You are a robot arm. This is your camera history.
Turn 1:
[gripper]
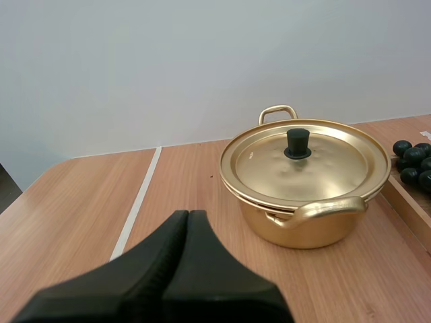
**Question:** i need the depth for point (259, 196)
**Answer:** 238 mm

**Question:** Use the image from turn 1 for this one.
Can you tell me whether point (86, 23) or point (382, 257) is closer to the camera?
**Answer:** point (382, 257)

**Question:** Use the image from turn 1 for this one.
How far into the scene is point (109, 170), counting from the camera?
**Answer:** 461 mm

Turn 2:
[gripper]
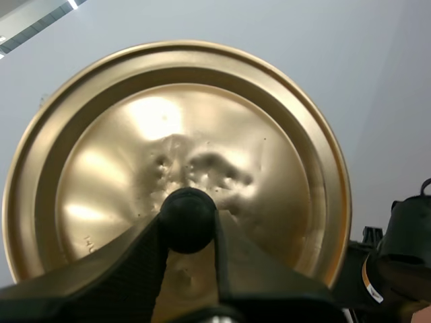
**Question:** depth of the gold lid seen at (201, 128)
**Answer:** 166 mm

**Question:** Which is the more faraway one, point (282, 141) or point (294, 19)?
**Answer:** point (294, 19)

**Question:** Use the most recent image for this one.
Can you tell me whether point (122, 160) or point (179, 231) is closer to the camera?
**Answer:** point (179, 231)

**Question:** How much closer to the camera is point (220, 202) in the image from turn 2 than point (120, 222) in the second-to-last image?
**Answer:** 178 mm

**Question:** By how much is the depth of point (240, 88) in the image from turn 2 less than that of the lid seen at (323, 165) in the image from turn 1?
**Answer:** 89 mm

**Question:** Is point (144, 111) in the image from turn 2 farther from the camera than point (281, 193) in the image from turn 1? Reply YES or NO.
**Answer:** NO

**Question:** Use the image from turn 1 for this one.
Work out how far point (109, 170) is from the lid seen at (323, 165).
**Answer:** 360 mm

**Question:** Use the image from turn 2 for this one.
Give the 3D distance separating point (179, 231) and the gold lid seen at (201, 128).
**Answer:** 70 mm

